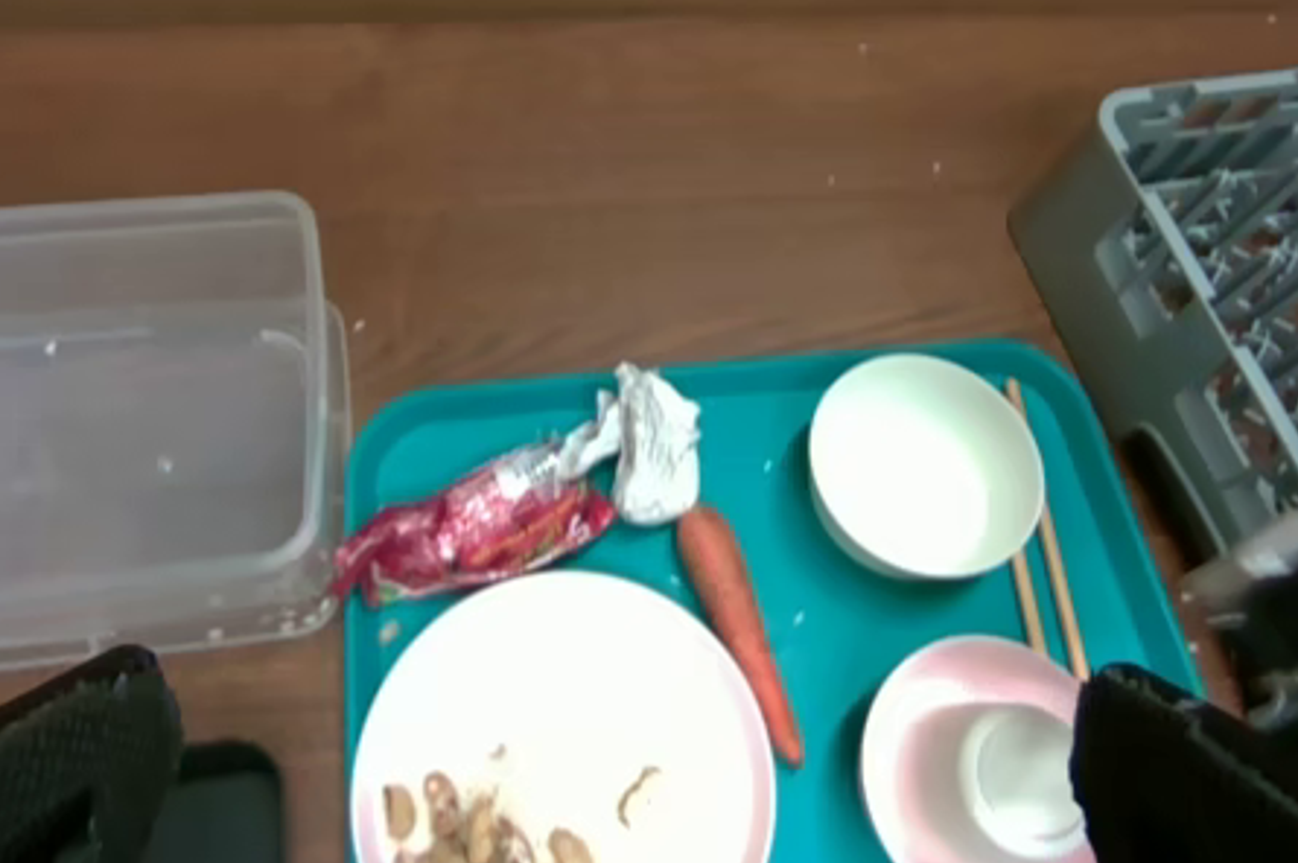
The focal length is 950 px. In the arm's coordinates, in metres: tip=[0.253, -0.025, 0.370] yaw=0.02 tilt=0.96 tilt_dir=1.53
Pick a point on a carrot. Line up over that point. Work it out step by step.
Carrot: at (704, 537)
Spot straight below the gripper: (544, 839)
Offset right in the picture ≈ 0.072 m
Offset up in the picture ≈ 0.136 m
Picture right, in the arm's axes = (cos(yaw), sin(yaw)) = (cos(0.02), sin(0.02)) = (1.000, 0.020)
Picture up, in the arm's axes = (-sin(yaw), cos(yaw)) = (-0.020, 1.000)
Move = offset right · picture right + offset up · picture up = 0.072 · (1.000, 0.020) + 0.136 · (-0.020, 1.000) = (0.069, 0.137) m
New position = tip + move = (0.253, -0.025) + (0.069, 0.137) = (0.322, 0.112) m
Length of the move = √(0.069² + 0.137²) = 0.153 m
Lined up before the move (within 0.02 m)? 0.153 ≥ 0.02, so no
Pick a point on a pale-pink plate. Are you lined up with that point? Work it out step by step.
Pale-pink plate: at (978, 669)
Spot straight below the gripper: (544, 839)
Offset right in the picture ≈ 0.198 m
Offset up in the picture ≈ 0.073 m
Picture right, in the arm's axes = (cos(yaw), sin(yaw)) = (cos(0.02), sin(0.02)) = (1.000, 0.020)
Picture up, in the arm's axes = (-sin(yaw), cos(yaw)) = (-0.020, 1.000)
Move = offset right · picture right + offset up · picture up = 0.198 · (1.000, 0.020) + 0.073 · (-0.020, 1.000) = (0.197, 0.077) m
New position = tip + move = (0.253, -0.025) + (0.197, 0.077) = (0.450, 0.052) m
Length of the move = √(0.197² + 0.077²) = 0.212 m
Lined up (within 0.02 m)? 0.212 ≥ 0.02, so no
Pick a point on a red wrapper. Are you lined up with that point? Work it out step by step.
Red wrapper: at (511, 520)
Spot straight below the gripper: (544, 839)
Offset right in the picture ≈ -0.023 m
Offset up in the picture ≈ 0.143 m
Picture right, in the arm's axes = (cos(yaw), sin(yaw)) = (cos(0.02), sin(0.02)) = (1.000, 0.020)
Picture up, in the arm's axes = (-sin(yaw), cos(yaw)) = (-0.020, 1.000)
Move = offset right · picture right + offset up · picture up = -0.023 · (1.000, 0.020) + 0.143 · (-0.020, 1.000) = (-0.026, 0.143) m
New position = tip + move = (0.253, -0.025) + (-0.026, 0.143) = (0.227, 0.118) m
Length of the move = √((-0.026)² + 0.143²) = 0.145 m
Lined up (within 0.02 m)? 0.145 ≥ 0.02, so no
